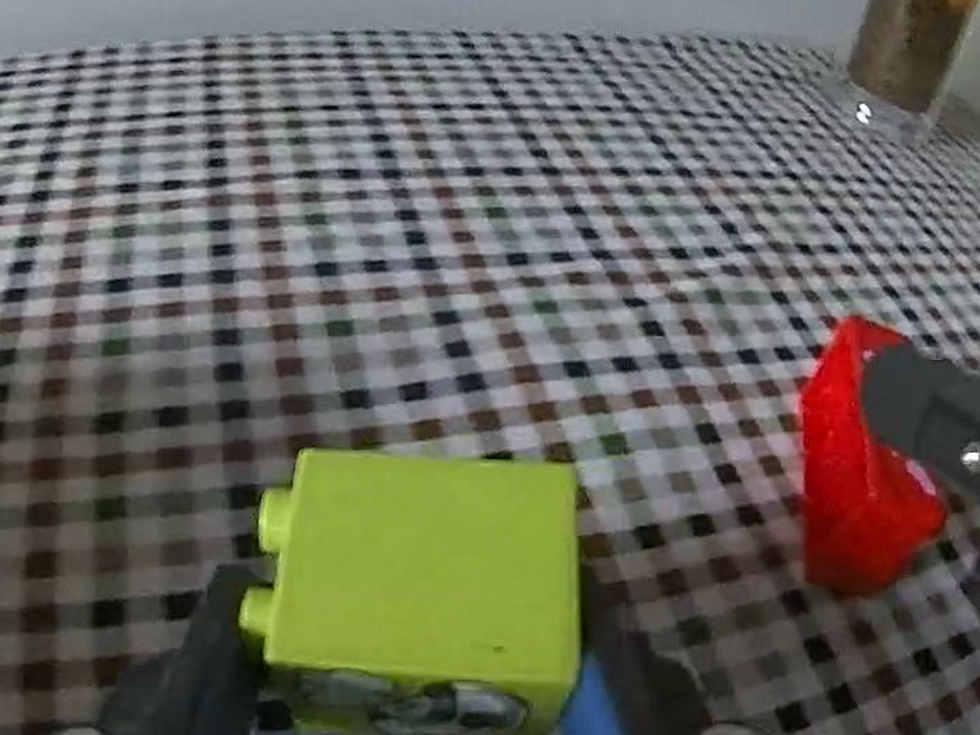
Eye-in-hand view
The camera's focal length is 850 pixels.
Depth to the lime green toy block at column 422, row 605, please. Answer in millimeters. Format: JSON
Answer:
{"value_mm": 102}
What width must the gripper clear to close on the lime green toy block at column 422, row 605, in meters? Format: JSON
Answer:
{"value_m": 0.038}
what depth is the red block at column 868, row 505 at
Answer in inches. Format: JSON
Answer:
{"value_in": 5.9}
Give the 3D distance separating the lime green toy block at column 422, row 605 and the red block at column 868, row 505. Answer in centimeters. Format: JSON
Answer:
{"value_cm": 10.3}
